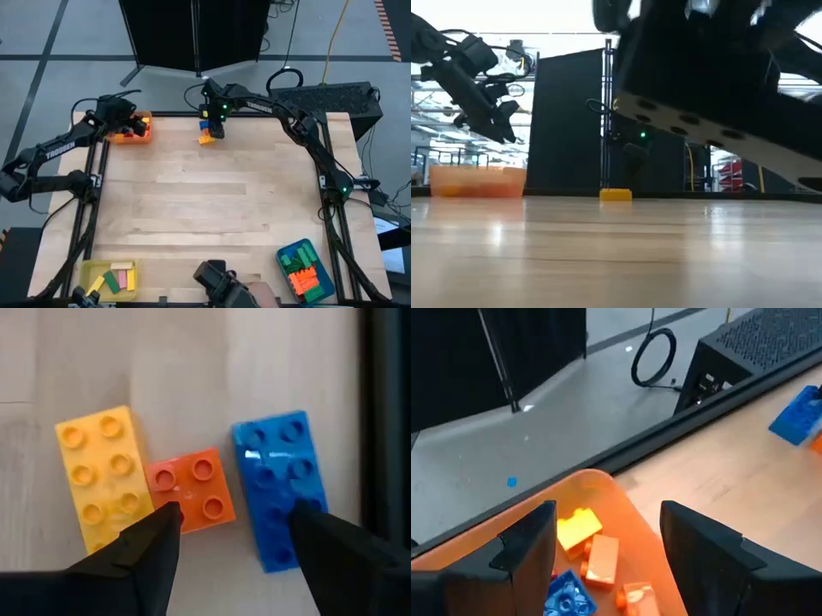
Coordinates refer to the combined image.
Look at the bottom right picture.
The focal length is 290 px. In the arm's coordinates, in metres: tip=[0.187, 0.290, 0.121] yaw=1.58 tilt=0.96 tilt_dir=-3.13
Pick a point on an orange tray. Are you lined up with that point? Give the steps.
Orange tray: at (597, 487)
Where the gripper would land if lowered vertically: (599, 579)
Offset right in the image ≈ 0.000 m
Offset up in the image ≈ 0.056 m
Image right, in the arm's axes = (cos(yaw), sin(yaw)) = (cos(1.58), sin(1.58)) = (-0.009, 1.000)
Image up, in the arm's axes = (-sin(yaw), cos(yaw)) = (-1.000, -0.009)
Move = offset right × image right + offset up × image up = 0.000 × (-0.009, 1.000) + 0.056 × (-1.000, -0.009) = (-0.056, -0.001) m
New position = tip + move = (0.187, 0.290) + (-0.056, -0.001) = (0.131, 0.289) m
Distance to move = √((-0.056)² + (-0.001)²) = 0.056 m
Lined up (within 0.02 m)? 0.056 ≥ 0.02, so no
